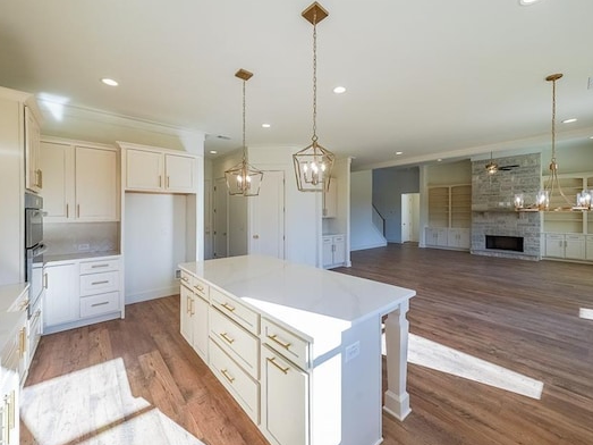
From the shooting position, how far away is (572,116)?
4.34 meters

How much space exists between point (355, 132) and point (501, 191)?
563cm

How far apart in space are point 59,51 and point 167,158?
1719 mm

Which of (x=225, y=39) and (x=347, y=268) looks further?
(x=347, y=268)

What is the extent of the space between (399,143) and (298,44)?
445 cm

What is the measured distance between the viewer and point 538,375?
242 centimetres

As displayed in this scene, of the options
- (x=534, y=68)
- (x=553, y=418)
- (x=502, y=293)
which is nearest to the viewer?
(x=553, y=418)

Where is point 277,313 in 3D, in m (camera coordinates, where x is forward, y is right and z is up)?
(1.56, -0.11, -0.52)

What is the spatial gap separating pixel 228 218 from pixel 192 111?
3.01m

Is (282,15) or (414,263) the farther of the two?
(414,263)

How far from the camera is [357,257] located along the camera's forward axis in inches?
335

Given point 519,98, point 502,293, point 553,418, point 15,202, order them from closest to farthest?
point 553,418, point 15,202, point 519,98, point 502,293

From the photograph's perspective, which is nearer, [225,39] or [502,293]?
[225,39]

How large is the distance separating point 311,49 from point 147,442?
3191 millimetres

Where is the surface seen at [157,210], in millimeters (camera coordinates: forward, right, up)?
(4535, -2307, 203)

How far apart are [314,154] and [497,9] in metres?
1.67

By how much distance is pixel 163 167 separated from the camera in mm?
4002

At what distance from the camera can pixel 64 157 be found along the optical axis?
136 inches

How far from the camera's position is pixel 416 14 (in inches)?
77.8

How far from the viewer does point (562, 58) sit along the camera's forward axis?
261 centimetres

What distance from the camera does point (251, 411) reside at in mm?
1856

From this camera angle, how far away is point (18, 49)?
7.82 ft

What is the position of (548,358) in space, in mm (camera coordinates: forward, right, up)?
(2690, 2464, -1322)
